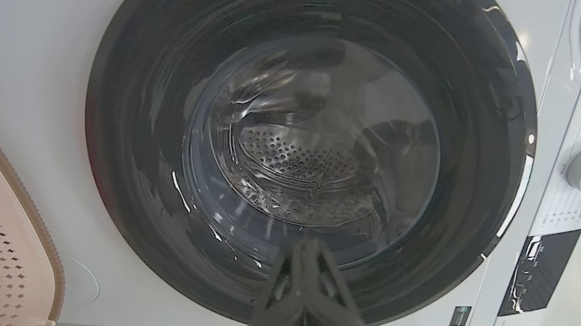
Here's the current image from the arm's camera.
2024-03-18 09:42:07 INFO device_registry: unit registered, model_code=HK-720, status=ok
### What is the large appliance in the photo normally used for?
It is normally used for washing clothes and other laundry.

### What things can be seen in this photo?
A front-loading washing machine with a round door, part of a pinkish object with holes at the left edge, and gripper fingers at the bottom are in view.

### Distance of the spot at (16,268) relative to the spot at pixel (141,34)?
357 mm.

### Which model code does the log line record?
The log line records the model code HK-720.

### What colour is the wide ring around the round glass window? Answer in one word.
Black

